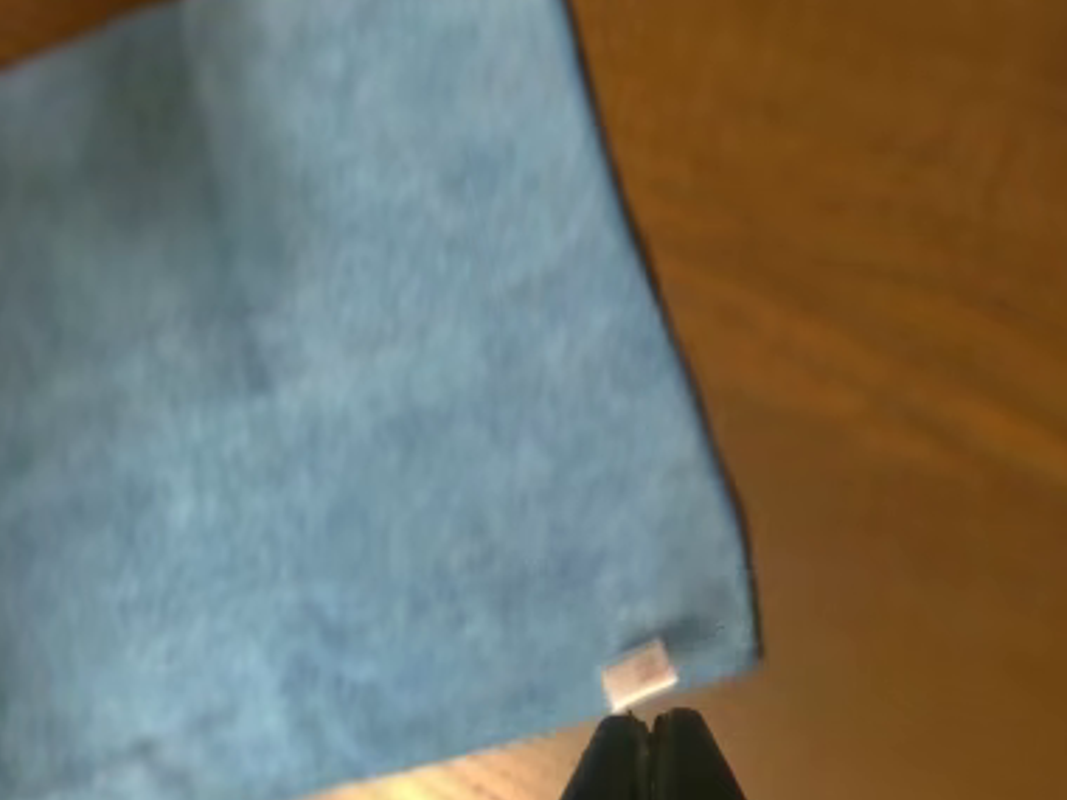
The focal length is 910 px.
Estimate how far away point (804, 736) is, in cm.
28.6
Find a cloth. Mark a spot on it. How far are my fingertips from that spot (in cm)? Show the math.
Where the fingertips would meet: pixel (635, 782), depth ≈ 9.5 cm
Cloth: pixel (329, 503), depth ≈ 32.5 cm
Forward = object depth − fingertip depth = 32.5 − 9.5 = 23.0 cm
Right of the fingertips ≈ -11.0 cm
Down from the fingertips ≈ -1.5 cm
Total distance = √(forward² + right² + down²) = √(23.0² + (-11.0)² + (-1.5)²) = 25.5 cm
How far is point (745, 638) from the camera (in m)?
0.29
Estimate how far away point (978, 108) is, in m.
0.29
